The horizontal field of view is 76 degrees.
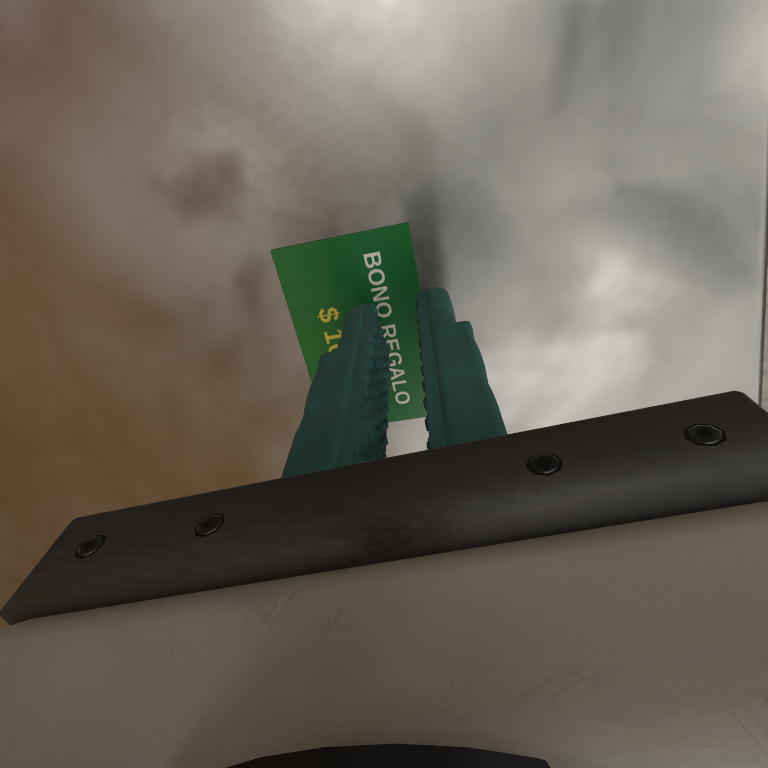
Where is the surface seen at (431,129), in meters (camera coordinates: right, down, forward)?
(0.016, -0.087, 0.167)

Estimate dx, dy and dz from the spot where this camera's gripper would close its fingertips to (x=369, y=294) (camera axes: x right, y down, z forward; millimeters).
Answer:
(-13, -14, 11)

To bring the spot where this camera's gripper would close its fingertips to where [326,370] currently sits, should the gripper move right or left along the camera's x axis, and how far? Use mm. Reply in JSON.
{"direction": "left", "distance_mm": 23}

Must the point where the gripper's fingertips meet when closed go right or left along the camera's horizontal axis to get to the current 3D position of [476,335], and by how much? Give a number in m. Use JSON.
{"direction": "right", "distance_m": 0.031}

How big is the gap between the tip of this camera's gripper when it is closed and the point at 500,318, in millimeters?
44

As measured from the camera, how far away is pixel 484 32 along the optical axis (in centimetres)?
15.3

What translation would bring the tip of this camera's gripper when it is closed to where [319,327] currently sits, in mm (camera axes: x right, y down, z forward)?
(-34, -2, 18)

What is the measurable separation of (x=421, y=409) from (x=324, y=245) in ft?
0.272

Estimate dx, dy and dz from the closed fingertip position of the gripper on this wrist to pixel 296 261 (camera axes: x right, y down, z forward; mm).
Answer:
(-41, -26, 5)

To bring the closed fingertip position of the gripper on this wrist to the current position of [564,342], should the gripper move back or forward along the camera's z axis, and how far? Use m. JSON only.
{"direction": "forward", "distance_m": 0.020}

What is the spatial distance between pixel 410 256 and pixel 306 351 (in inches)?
2.34

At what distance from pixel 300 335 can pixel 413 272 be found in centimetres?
5.4

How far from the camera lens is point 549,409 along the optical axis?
0.220 meters

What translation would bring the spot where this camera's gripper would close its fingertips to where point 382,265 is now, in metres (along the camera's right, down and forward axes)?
(-0.008, -0.024, 0.005)

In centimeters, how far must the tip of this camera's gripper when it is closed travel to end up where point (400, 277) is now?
2.1

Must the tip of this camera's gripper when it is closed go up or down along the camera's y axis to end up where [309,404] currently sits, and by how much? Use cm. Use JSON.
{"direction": "down", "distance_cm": 2.7}

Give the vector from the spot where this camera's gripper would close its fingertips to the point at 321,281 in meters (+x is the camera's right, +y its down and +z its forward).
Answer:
(-0.032, -0.019, 0.009)

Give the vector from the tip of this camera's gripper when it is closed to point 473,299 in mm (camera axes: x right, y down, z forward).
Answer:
(29, -12, 12)

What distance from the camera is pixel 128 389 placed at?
222 mm

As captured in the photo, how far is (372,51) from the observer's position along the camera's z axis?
0.513 ft
